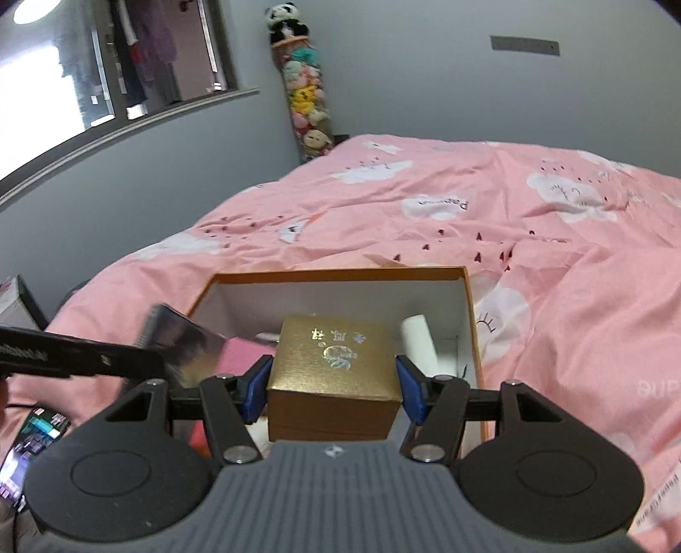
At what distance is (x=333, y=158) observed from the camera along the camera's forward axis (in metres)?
1.05

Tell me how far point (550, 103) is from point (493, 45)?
479 millimetres

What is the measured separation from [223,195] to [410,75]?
1.41 meters

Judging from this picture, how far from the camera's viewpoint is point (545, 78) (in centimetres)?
125.5

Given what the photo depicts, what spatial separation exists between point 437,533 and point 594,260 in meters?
0.43

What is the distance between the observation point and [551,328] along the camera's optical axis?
27.7cm

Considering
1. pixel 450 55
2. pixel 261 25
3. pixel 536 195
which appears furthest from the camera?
pixel 261 25

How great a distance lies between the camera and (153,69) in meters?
1.84

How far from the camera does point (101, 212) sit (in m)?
1.14

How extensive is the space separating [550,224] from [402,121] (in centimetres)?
169.9

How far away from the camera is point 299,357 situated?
12.0 cm

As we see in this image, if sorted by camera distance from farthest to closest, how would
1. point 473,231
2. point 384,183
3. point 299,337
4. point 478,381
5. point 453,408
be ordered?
point 384,183 → point 473,231 → point 478,381 → point 299,337 → point 453,408

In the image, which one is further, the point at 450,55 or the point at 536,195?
the point at 450,55

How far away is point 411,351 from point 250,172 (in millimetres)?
1889

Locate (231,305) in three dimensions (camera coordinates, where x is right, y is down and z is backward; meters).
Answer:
(-0.138, 0.026, -0.408)

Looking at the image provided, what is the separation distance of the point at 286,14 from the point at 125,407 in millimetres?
2444

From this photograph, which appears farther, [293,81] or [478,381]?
[293,81]

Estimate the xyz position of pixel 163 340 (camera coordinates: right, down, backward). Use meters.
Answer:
(-0.116, 0.037, -0.190)

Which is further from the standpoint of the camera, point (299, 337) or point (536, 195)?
point (536, 195)

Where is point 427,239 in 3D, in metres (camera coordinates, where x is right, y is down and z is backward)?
(0.147, -0.076, -0.500)

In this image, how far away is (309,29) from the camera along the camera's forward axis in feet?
5.66

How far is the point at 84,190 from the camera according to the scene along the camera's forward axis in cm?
104.0

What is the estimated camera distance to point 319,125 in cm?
207.8
